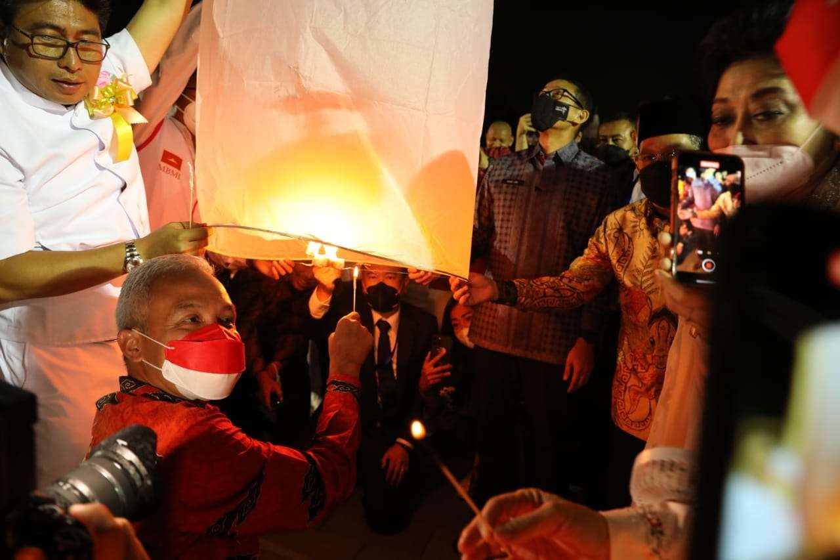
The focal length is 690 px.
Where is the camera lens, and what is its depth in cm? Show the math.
Location: (114, 475)
Opposite edges: (57, 503), (156, 454)
Apparent span = √((156 − 57)² + (503 − 454)²) = 110 px
Physical span ≈ 14.8 cm
Depth = focal length × physical span / apparent span = 690 × 14.8 / 110 = 92.8 cm
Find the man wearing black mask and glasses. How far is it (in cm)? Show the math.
Location: (533, 343)
Opposite edges: (513, 488), (554, 81)
Apparent span = √((554 − 513)² + (488 − 81)²) = 409 px
Physical span ≈ 149.8 cm
Depth = focal length × physical span / apparent span = 690 × 149.8 / 409 = 252.7 cm
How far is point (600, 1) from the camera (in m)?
3.035
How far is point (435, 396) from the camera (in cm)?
281.9
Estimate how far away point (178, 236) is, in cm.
150.7
